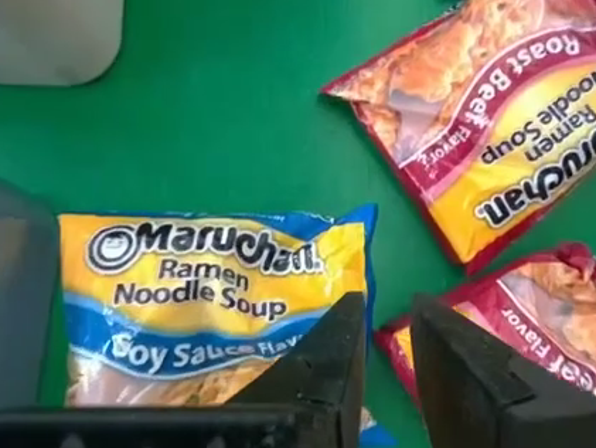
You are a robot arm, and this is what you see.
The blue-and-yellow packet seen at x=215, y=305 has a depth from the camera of 18cm.
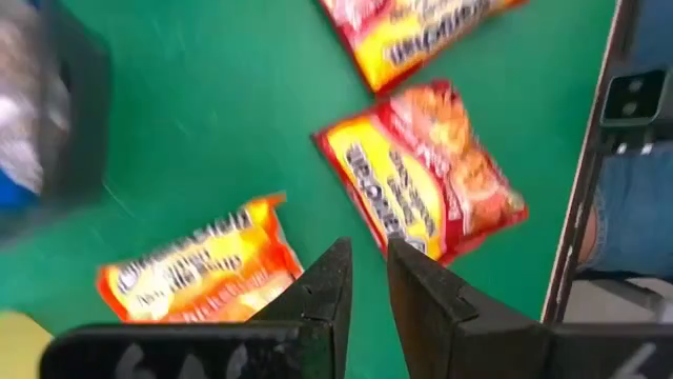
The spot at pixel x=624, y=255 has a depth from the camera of 50cm.
